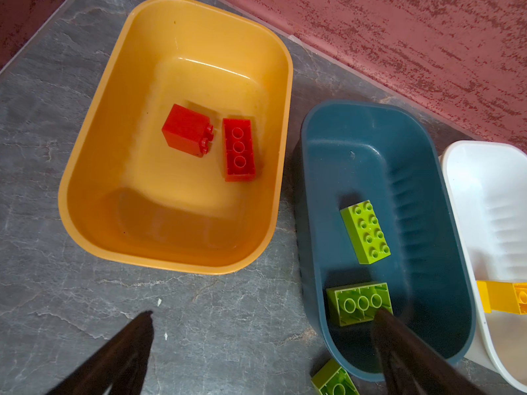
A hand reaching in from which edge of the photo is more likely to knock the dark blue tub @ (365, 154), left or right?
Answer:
right
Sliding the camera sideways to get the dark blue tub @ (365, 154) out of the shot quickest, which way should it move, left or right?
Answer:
left
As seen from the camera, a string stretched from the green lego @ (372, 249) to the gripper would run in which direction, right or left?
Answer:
left
